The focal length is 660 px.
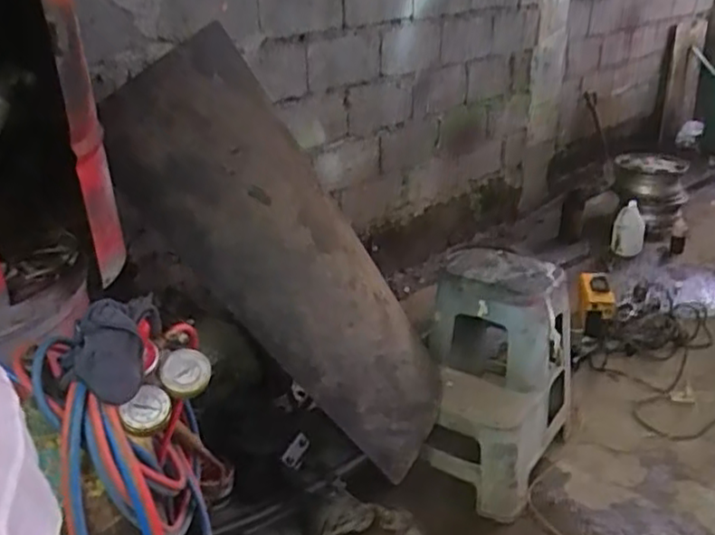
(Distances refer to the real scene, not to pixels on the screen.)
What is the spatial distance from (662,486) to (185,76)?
5.851 ft

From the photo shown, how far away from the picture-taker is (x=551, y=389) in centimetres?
205.1

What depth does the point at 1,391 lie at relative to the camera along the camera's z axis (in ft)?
0.811

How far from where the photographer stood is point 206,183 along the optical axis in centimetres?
148.1

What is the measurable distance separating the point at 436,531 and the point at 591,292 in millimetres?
1333

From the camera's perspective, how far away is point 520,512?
1862mm

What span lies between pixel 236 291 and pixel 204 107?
16.45 inches

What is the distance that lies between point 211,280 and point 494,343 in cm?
109.1

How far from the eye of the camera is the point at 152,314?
895 mm

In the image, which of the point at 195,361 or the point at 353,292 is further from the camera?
the point at 353,292

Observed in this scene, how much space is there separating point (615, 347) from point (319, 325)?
140.5cm

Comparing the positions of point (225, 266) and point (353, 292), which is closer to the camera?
point (225, 266)

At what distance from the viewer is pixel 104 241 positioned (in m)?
1.173

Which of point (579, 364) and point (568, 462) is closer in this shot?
point (568, 462)

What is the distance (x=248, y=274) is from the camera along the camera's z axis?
1.527m

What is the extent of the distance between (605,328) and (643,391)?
0.290m

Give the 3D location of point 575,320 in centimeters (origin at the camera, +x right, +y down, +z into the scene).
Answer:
(90.5, 22.0, 274.9)

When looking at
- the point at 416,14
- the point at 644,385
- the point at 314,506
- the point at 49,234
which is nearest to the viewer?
the point at 49,234

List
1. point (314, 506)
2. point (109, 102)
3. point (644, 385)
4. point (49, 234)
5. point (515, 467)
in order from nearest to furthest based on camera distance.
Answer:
point (49, 234) → point (109, 102) → point (314, 506) → point (515, 467) → point (644, 385)

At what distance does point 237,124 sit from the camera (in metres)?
1.497

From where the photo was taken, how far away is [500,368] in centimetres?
223.1

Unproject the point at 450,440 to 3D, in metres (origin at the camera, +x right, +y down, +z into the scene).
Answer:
(0.262, 0.489, 1.867)

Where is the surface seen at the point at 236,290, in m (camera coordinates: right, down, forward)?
(-0.276, 0.053, 1.512)
